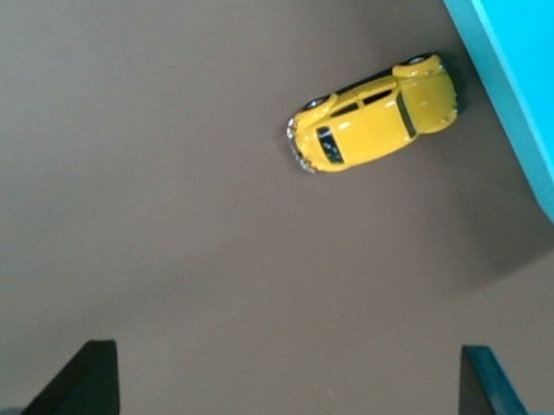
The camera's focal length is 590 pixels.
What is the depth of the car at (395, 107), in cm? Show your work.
Actual size ≈ 10.9 cm
Edge pixels: (295, 151), (453, 83)
Apparent size = √((453 - 295)² + (151 - 83)²) = 172 px
Depth = focal length · actual size / apparent size = 590 · 10.9 / 172 = 37.4 cm
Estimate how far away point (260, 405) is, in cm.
45.5
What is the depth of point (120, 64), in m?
0.36
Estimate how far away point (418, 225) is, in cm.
41.9
